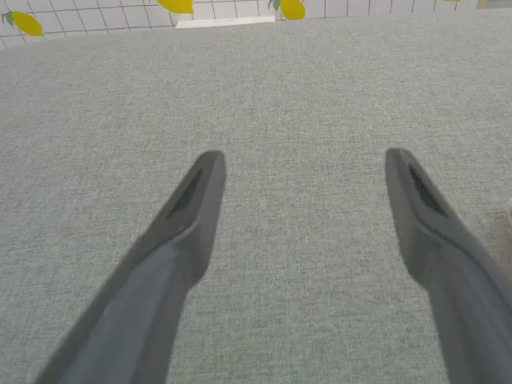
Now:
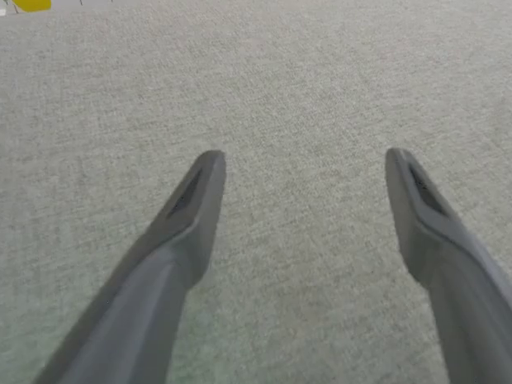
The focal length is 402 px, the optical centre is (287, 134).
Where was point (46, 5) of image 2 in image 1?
[301, 15]
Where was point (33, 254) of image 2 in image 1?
[419, 112]
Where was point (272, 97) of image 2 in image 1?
out of view
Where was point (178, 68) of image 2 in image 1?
[464, 51]
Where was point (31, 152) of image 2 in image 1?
[402, 77]
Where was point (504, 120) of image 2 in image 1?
out of view
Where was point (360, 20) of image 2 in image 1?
out of view
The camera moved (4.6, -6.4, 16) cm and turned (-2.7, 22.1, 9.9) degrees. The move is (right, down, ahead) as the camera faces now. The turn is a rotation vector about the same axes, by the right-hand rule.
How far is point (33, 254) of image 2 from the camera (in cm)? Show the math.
Match in image 1: (419, 112)
Lens distortion: small
With the camera's turn undone = (419, 112) rotated by (2.7, -22.1, -9.9) degrees = (253, 86)
Disparity in x = 253 - 33 = 220 px
Pixels from centre = 253 - 287 = -34 px
Depth = (focal length * move right - pixels from centre * move ahead) / disparity = (402 * 4.6 - (-34) * 16) / 220 = (1849.2 - (-544)) / 220 = 2393.2 / 220 = 10.9 cm
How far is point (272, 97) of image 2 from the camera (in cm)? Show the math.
Match in image 1: out of view, so can't triangulate
Estimated depth ≈ 16.6 cm
